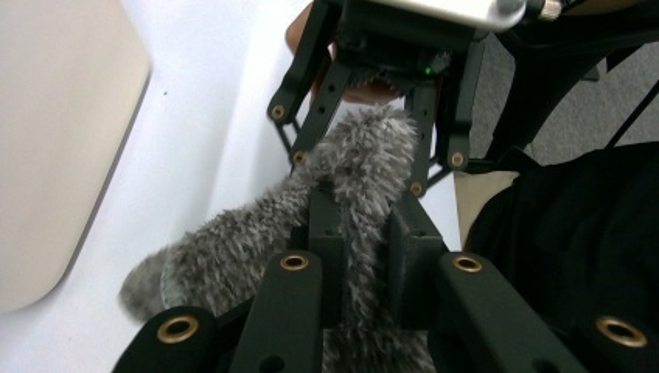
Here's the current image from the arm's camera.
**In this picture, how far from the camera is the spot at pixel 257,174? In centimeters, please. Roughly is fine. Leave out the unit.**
29

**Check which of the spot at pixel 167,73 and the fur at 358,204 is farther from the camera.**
spot at pixel 167,73

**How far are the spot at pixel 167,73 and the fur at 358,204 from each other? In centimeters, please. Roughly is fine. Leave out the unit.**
32

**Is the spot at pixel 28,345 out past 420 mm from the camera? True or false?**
false

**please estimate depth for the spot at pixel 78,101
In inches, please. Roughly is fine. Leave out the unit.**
9

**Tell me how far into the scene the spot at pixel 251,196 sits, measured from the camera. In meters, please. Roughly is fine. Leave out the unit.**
0.28

